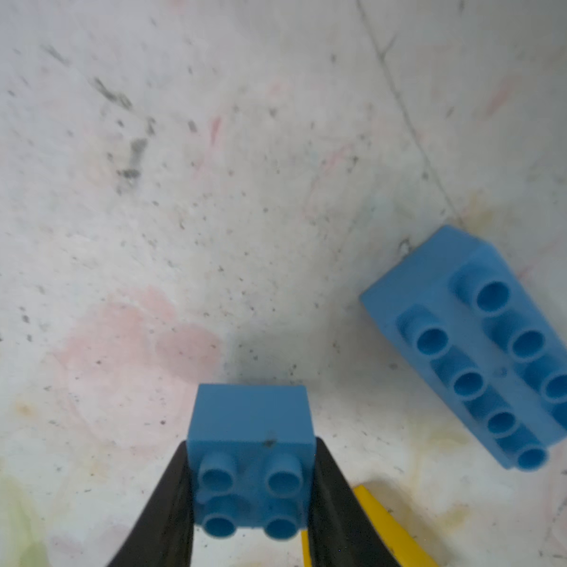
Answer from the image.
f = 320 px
Prompt: Looking at this picture, how long is the small light blue brick seen at [450, 305]?
Response: 0.070 m

Prompt: What is the distance between the camera and the small light blue brick seen at [450, 305]?
Response: 0.082 m

